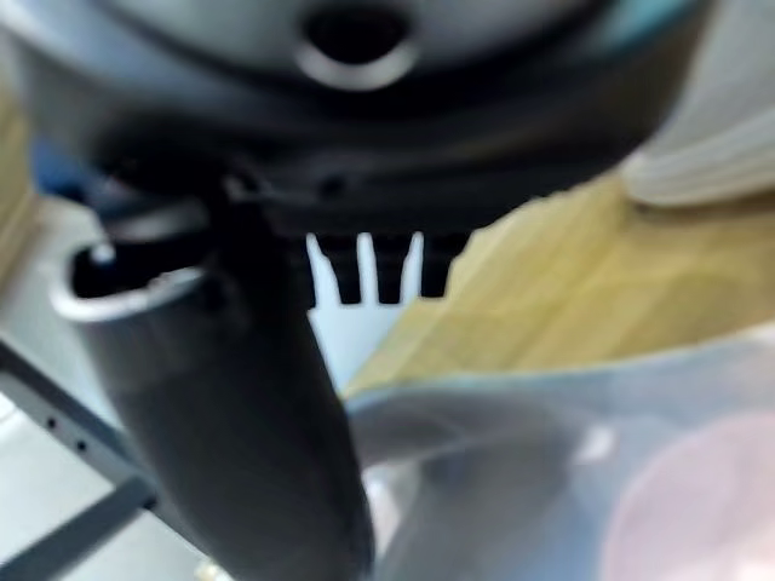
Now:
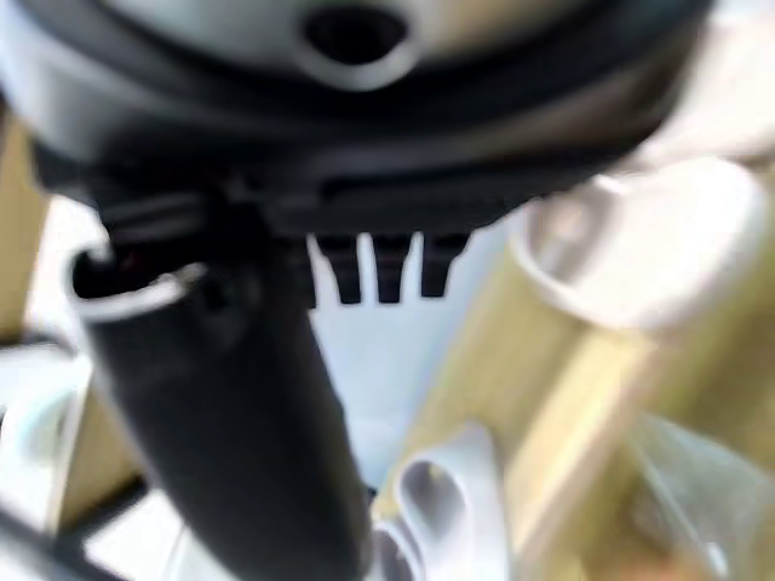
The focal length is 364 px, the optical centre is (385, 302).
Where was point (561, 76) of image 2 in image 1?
on the gripper
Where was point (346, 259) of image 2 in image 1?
on the gripper
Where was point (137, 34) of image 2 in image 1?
on the gripper
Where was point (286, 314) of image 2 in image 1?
on the gripper
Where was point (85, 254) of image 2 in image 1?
on the gripper
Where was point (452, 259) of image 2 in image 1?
on the gripper
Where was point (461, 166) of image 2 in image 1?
on the gripper
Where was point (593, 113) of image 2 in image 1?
on the gripper
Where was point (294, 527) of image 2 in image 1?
on the gripper
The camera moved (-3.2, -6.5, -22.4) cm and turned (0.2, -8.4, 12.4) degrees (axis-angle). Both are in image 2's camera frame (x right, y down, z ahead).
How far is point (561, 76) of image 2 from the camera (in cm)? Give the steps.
Same point in image 1: it moves with the camera, so can't triangulate
Depth: about 4.5 cm
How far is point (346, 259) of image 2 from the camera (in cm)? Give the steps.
Same point in image 1: it moves with the camera, so can't triangulate
Depth: about 12.6 cm
